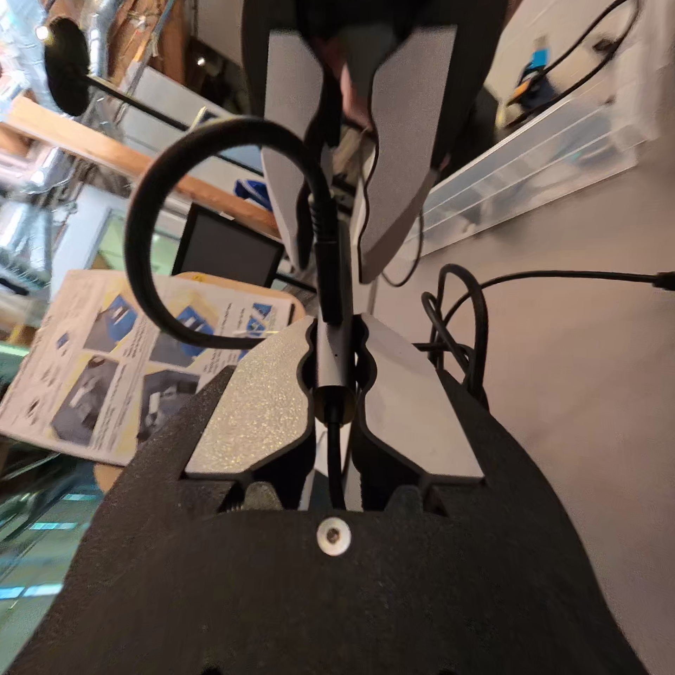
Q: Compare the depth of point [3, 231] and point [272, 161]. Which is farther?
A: Point [3, 231].
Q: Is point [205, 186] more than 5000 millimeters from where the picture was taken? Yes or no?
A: No.
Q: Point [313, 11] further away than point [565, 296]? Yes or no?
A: No.
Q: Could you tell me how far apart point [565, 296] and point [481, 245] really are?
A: Around 125 millimeters.
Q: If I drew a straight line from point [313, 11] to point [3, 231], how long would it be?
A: Around 3798 millimeters.
